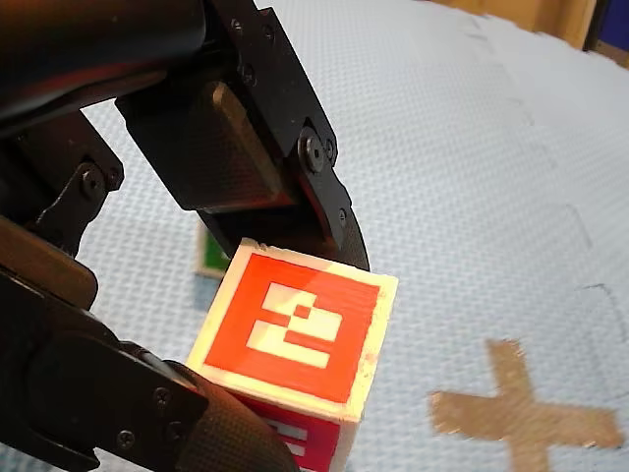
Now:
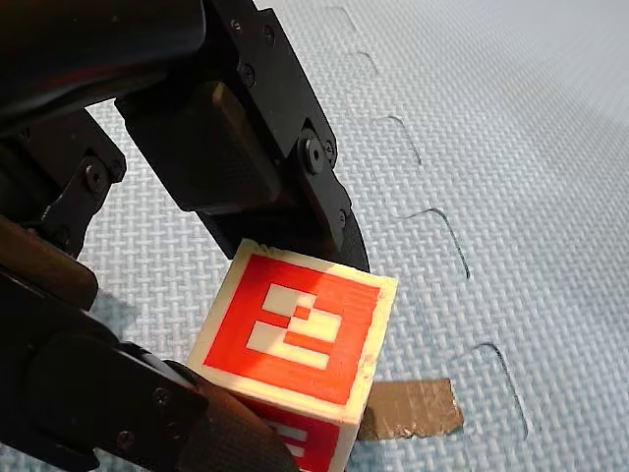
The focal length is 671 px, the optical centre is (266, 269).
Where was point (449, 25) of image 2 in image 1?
[591, 124]
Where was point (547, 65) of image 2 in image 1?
out of view
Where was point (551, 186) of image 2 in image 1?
out of view
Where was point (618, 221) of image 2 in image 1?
out of view
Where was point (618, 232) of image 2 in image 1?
out of view
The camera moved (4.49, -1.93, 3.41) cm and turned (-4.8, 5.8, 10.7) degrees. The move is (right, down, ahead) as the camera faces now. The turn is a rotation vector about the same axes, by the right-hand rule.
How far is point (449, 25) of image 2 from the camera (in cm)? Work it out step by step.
In image 1: (591, 124)
Lens distortion: too large to triangulate
Depth by eye ≈ 35.3 cm
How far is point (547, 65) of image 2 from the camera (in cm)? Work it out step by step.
In image 1: out of view, so can't triangulate
Depth by eye ≈ 33.2 cm
